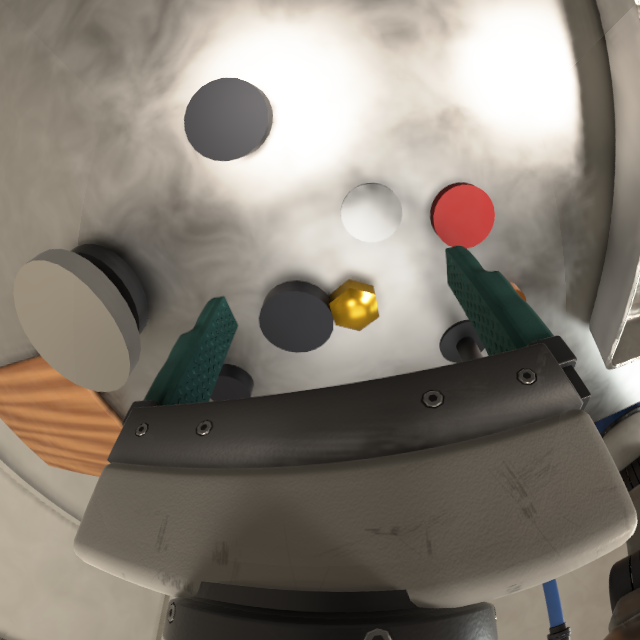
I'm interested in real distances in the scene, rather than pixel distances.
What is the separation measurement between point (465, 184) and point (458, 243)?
47 millimetres

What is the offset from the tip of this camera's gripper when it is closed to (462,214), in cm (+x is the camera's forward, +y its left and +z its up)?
(5.9, -10.0, 6.4)

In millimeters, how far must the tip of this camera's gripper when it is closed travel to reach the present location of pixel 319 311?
105

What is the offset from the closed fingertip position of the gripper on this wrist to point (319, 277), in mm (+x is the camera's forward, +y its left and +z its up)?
(107, 8, 20)

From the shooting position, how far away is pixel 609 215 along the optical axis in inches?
7.85

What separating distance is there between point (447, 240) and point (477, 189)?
0.154ft

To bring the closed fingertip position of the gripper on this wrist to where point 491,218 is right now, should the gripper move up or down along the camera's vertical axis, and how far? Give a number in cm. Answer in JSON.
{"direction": "up", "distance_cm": 6.3}

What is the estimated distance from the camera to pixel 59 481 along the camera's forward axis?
3.984 ft

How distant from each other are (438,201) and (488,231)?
50 millimetres

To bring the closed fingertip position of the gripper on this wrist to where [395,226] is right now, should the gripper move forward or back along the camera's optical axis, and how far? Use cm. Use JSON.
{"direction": "forward", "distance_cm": 7.4}

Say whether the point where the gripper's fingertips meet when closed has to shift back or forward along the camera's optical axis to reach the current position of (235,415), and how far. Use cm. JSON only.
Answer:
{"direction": "back", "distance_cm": 8.4}

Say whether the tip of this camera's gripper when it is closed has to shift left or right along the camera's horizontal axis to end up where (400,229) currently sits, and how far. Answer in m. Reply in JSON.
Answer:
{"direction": "right", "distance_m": 0.055}

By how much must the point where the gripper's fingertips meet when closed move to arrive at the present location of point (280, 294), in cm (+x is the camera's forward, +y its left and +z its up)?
(9.6, 3.9, 0.5)

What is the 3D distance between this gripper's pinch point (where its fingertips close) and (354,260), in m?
0.10

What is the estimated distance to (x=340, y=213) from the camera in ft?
0.74

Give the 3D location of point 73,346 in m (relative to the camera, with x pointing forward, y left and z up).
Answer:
(0.229, 0.230, -0.025)

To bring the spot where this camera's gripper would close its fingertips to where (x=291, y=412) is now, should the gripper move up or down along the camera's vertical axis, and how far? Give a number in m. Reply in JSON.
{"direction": "down", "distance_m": 0.035}

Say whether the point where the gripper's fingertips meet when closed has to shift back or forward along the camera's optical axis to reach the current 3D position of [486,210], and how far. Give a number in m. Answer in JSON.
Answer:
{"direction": "forward", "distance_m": 0.055}

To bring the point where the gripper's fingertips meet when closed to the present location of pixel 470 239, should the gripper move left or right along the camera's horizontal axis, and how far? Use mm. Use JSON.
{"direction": "right", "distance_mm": 111}

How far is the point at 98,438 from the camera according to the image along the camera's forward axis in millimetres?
427
